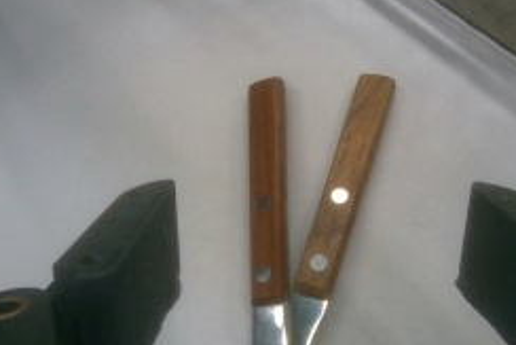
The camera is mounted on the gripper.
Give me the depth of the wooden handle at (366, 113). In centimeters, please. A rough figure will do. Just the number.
19
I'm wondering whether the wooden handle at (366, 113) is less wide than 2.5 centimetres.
Yes
